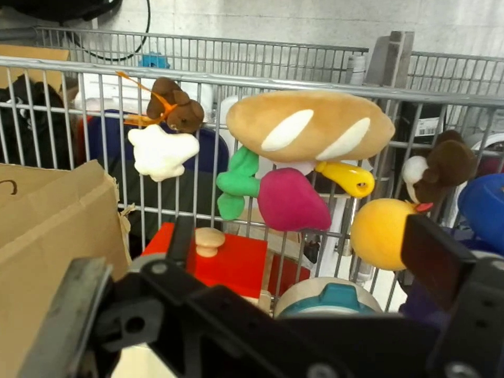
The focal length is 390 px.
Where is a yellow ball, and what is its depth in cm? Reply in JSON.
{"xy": [382, 233], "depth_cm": 33.8}
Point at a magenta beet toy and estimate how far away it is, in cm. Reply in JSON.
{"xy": [292, 199], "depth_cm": 35.0}
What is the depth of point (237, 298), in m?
0.094
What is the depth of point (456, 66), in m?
0.881
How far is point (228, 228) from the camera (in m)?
0.431
